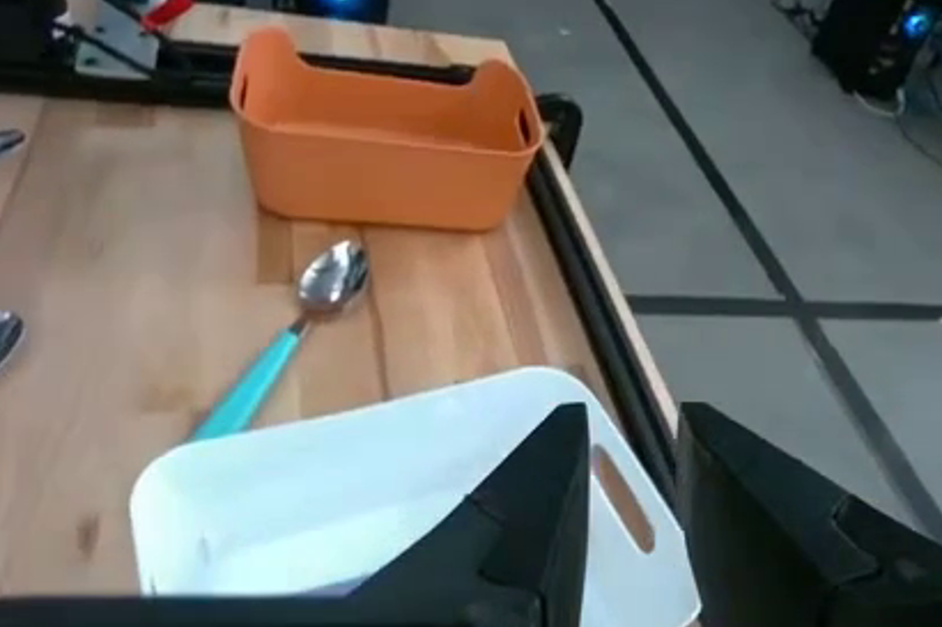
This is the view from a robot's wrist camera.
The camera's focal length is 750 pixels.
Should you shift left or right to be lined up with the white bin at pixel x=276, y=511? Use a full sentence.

Compared with the jaws, the white bin at pixel x=276, y=511 is off to the left.

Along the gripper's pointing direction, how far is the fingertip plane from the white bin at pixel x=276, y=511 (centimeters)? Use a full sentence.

Ignoring sideways offset, the white bin at pixel x=276, y=511 is ahead of the fingertips along the tool axis by 18.2 centimeters.

